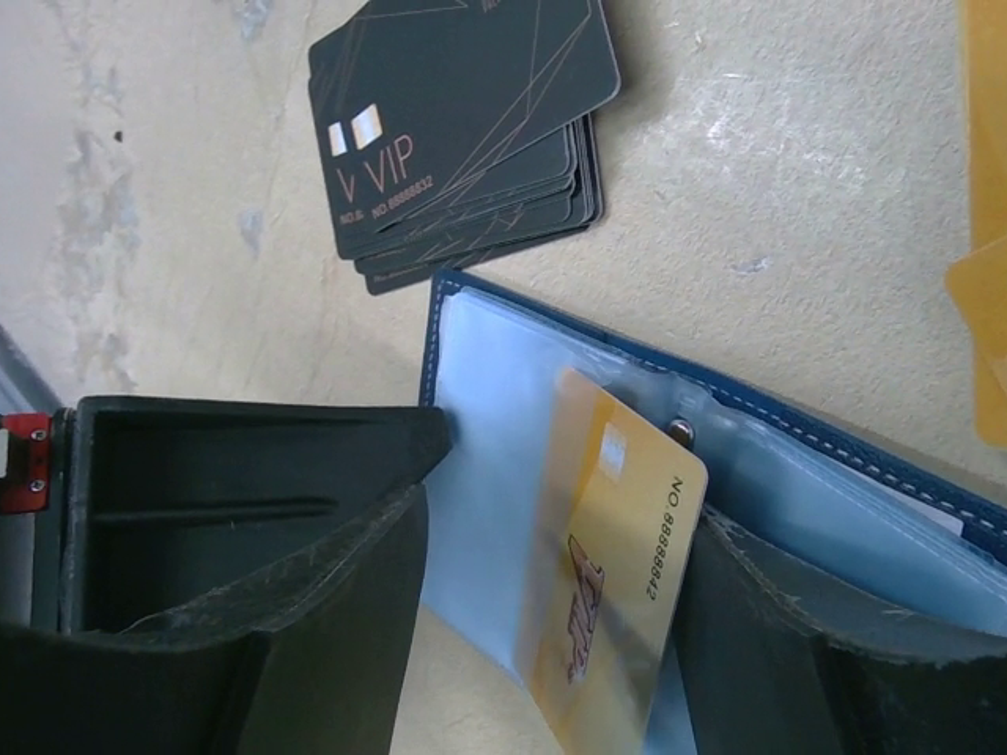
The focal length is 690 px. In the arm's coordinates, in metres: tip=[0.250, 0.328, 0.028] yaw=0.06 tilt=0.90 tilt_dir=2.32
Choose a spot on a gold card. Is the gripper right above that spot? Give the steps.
Gold card: pixel (627, 480)
Going straight down, the gripper lands at: (558, 500)
Offset right in the picture ~ 0.023 m
Offset up in the picture ~ 0.011 m
Picture right, in the arm's axes = (cos(yaw), sin(yaw)) = (cos(0.06), sin(0.06)) = (0.998, 0.060)
Picture up, in the arm's axes = (-sin(yaw), cos(yaw)) = (-0.060, 0.998)
Move = offset right * picture right + offset up * picture up = 0.023 * (0.998, 0.060) + 0.011 * (-0.060, 0.998) = (0.022, 0.012) m
Target = tip + move = (0.250, 0.328) + (0.022, 0.012) = (0.272, 0.340) m
Distance to move = sqrt(0.022**2 + 0.012**2) = 0.025 m
Lined up (within 0.02 m)? 0.025 >= 0.02, so no
